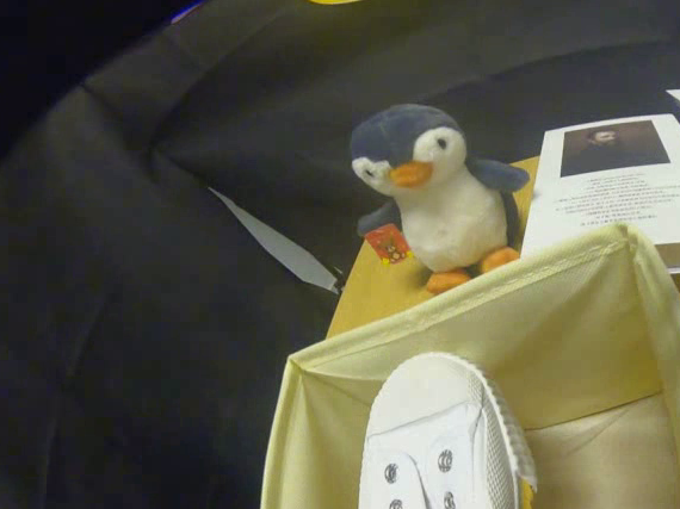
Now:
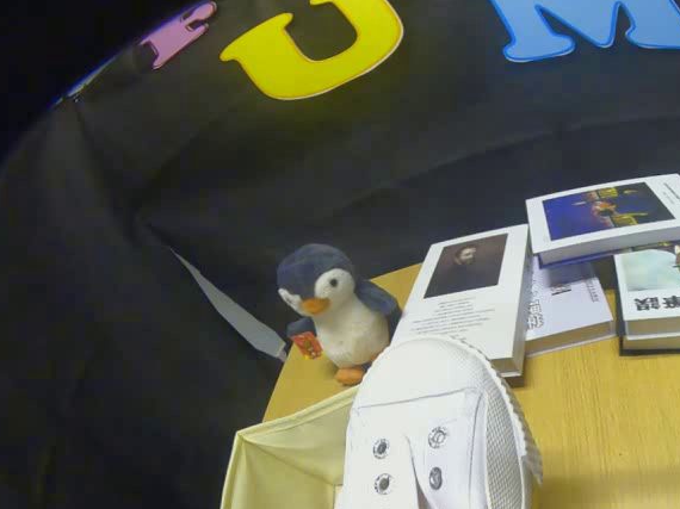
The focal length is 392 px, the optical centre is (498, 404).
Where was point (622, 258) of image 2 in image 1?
out of view
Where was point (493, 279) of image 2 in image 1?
[660, 157]
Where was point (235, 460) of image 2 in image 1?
[287, 395]
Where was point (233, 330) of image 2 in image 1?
[275, 262]
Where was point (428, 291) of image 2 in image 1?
[565, 170]
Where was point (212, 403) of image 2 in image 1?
[252, 351]
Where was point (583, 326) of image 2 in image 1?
out of view
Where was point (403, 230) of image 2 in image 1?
[502, 121]
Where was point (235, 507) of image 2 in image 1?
[289, 495]
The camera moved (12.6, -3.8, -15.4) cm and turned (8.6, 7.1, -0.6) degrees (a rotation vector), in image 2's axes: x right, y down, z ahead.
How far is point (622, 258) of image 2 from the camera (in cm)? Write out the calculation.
In image 1: out of view, so can't triangulate
Depth ≈ 42.4 cm
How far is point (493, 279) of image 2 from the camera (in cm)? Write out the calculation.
In image 1: (660, 157)
Lens distortion: too large to triangulate
Depth ≈ 48.5 cm
